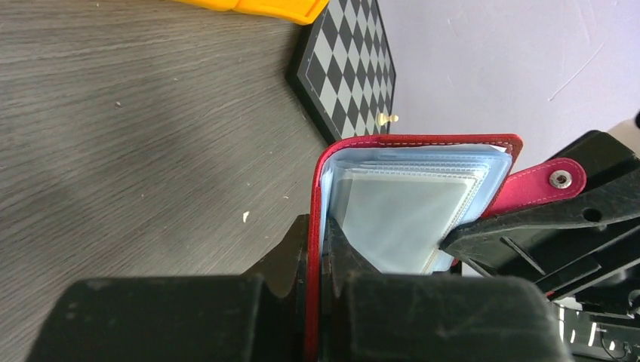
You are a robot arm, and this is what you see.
Q: How much farther off is the surface at (263, 99) than the surface at (232, 78)? Roughly is fine.
A: 4cm
Q: The surface at (486, 184) or the surface at (502, 35): which one is nearer the camera?
Options: the surface at (502, 35) | the surface at (486, 184)
A: the surface at (486, 184)
Q: Work out how far the surface at (548, 136) is from the camera's viewpoint.
Options: 173cm | 287cm | 64cm | 105cm
A: 64cm
Q: From this vantage point, how far off is the surface at (13, 164)?
Options: 26cm | 14cm
A: 14cm
Q: Along the viewing direction, how far away is the surface at (349, 146)?
Options: 5cm | 8cm | 12cm | 4cm
A: 12cm
